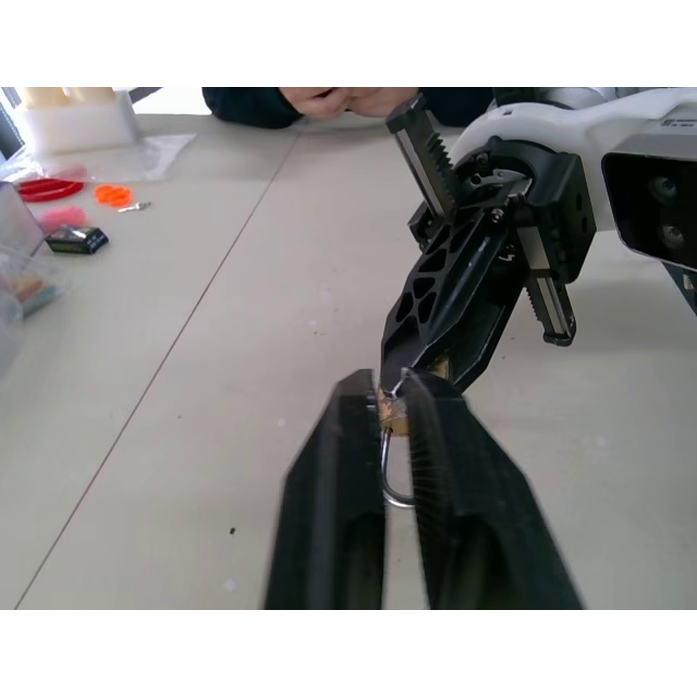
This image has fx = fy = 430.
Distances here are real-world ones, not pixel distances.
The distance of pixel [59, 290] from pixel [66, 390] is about 122 mm.
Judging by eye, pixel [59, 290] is 353 mm from the camera.
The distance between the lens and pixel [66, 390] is 278 mm.
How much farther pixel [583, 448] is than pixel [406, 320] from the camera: 95 mm.
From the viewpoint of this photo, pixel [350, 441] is 69 mm away.
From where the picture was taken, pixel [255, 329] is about 313 mm away.
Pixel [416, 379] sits 91 mm from the camera.
